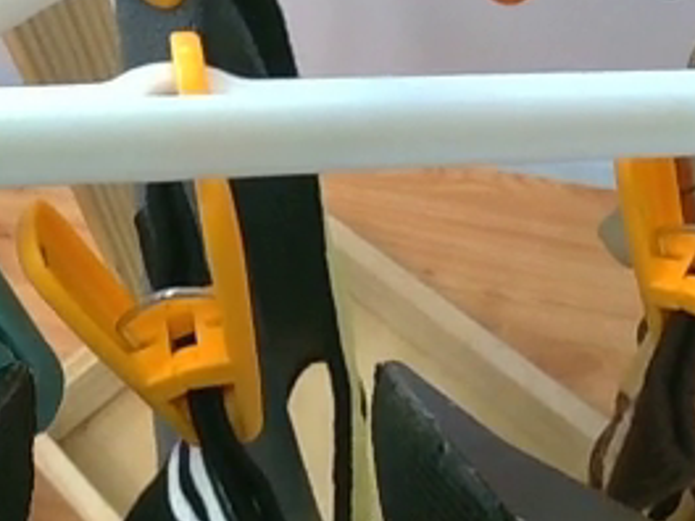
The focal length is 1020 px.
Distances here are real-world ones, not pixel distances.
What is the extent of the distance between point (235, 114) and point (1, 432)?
0.05 meters

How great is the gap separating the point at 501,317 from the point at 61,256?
1.809 ft

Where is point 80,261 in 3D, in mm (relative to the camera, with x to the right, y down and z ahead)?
(-36, 0, 136)

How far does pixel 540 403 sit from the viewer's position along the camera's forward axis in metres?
0.58

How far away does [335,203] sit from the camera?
0.73 metres

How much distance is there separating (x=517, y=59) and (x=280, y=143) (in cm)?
59.4

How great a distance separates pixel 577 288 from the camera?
0.68 metres

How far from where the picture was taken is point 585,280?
67.8 cm

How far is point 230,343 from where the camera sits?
0.480ft

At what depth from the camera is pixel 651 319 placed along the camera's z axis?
0.20 m

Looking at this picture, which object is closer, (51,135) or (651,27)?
(51,135)

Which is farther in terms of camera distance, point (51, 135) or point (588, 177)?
point (588, 177)

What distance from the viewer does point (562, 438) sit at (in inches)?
22.96

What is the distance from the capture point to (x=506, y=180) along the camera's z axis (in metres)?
0.73

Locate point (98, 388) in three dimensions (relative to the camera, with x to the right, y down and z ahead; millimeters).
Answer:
(-154, 79, 618)

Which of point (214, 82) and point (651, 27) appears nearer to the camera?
point (214, 82)

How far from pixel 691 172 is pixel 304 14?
529 mm

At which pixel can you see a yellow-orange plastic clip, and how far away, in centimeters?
(172, 335), 14.6 centimeters
